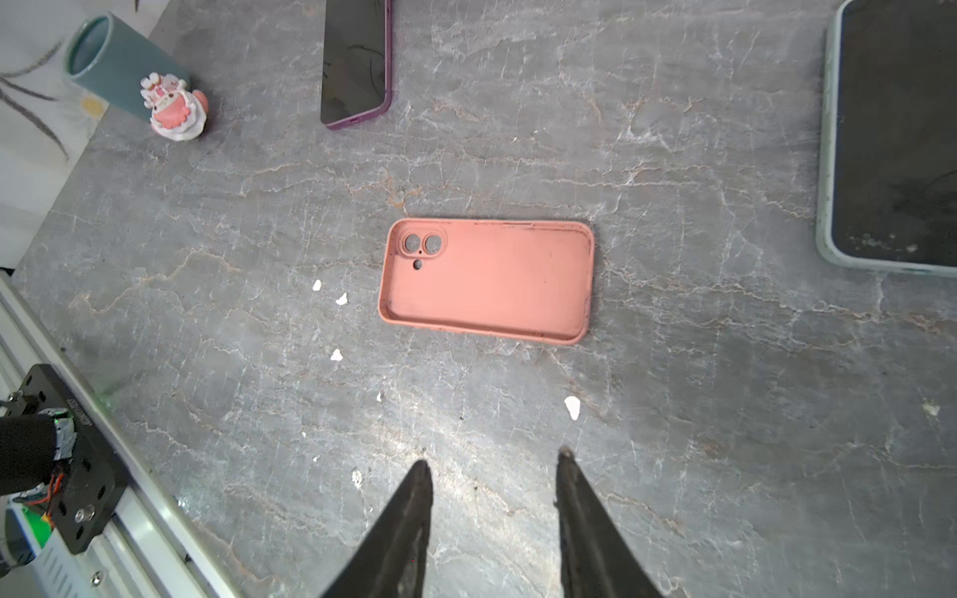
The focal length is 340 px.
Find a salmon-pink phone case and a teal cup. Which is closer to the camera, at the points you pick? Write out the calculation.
Salmon-pink phone case: pixel (483, 277), depth ≈ 23.7 cm
Teal cup: pixel (111, 57), depth ≈ 33.0 cm
Compare the depths: 23.7 < 33.0
Answer: salmon-pink phone case
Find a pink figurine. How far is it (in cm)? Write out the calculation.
Location: (177, 106)
Opposite edges: (144, 104), (207, 111)
Apparent size = √((207 - 144)² + (111 - 104)²) = 63 px
Real size ≈ 6.4 cm
Distance from the camera = focal length × real size / apparent size = 340 × 6.4 / 63 = 34.5 cm
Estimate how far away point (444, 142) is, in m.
0.27
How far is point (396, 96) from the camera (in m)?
0.30
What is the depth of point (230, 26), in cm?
40.4
